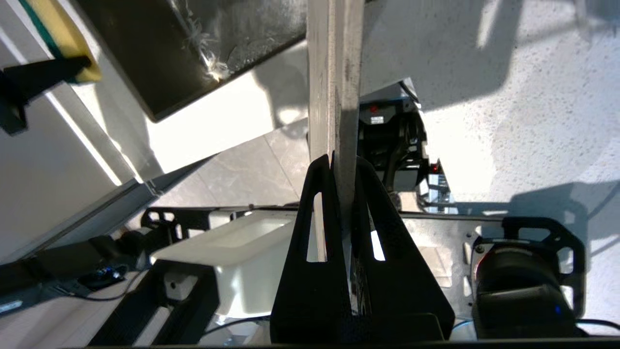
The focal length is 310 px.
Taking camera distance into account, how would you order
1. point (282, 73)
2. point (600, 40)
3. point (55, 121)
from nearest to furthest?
point (600, 40)
point (282, 73)
point (55, 121)

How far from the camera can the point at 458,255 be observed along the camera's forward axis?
0.435 m

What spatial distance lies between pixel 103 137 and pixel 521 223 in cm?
80.5

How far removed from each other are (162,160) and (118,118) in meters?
0.138

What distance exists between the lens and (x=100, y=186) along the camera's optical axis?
72.0 centimetres

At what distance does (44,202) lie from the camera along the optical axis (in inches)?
24.70

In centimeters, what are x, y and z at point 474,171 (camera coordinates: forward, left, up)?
(39.7, -21.0, 0.7)

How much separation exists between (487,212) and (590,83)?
0.180 metres

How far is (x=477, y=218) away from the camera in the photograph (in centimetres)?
41.2

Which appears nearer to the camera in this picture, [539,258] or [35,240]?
[539,258]

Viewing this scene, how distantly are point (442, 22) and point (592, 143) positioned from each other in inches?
8.46

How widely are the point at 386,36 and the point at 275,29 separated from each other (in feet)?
1.065

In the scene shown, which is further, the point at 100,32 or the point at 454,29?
the point at 100,32

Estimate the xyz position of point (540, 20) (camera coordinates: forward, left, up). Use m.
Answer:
(0.332, -0.250, 0.170)

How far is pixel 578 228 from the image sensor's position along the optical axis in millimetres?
364

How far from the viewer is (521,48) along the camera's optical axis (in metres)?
0.347

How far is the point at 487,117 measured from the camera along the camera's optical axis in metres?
0.376

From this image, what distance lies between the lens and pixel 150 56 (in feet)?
2.302

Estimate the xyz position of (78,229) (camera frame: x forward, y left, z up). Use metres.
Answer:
(0.682, 0.513, -0.115)

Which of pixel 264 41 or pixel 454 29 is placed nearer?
pixel 454 29

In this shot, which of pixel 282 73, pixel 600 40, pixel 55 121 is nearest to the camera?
pixel 600 40

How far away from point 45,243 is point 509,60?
2.821 ft

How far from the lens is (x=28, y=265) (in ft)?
1.609
